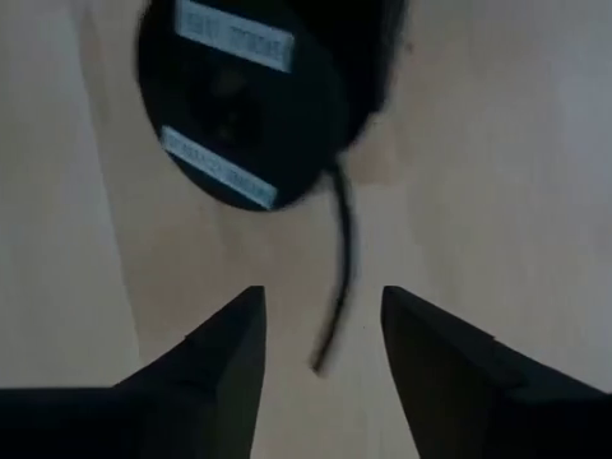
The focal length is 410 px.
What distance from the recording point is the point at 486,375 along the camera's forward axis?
0.063 metres

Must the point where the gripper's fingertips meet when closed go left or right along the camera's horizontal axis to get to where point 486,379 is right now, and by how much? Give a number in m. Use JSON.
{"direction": "right", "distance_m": 0.021}

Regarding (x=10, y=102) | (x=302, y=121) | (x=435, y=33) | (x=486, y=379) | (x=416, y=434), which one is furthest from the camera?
(x=435, y=33)

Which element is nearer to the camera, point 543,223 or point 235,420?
point 235,420

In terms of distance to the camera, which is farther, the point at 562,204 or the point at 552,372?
the point at 562,204

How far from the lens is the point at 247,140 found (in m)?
0.116

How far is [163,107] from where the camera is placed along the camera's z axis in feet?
0.403

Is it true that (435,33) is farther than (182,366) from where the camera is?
Yes

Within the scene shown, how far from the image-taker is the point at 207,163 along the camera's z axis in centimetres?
12.5

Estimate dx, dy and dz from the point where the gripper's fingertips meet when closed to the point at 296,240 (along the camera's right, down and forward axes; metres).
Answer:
(-0.010, -0.014, 0.078)

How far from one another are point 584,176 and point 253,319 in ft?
0.669

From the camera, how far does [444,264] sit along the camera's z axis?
0.656 ft

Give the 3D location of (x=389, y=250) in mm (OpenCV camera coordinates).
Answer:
(39, 10, 195)

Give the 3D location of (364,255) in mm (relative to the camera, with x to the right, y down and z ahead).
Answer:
(26, 12, 193)

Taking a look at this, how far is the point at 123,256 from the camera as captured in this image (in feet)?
0.571

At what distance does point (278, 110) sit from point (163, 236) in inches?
3.72

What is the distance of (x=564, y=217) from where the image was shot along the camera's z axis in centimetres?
21.1

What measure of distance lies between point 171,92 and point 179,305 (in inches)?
3.77

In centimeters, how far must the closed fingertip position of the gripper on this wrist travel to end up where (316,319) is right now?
8.3

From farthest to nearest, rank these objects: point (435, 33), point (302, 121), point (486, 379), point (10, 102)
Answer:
point (435, 33)
point (10, 102)
point (302, 121)
point (486, 379)

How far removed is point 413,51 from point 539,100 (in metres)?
0.069

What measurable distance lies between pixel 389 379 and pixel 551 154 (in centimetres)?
13.6

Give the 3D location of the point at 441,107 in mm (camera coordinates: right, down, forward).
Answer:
(64, -58, 200)

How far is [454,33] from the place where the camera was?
0.201 meters

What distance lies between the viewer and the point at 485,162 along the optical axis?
0.668 ft

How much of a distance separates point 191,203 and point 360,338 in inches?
3.86

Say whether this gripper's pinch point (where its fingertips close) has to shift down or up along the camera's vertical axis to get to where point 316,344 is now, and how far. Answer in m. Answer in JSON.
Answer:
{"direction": "down", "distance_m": 0.033}
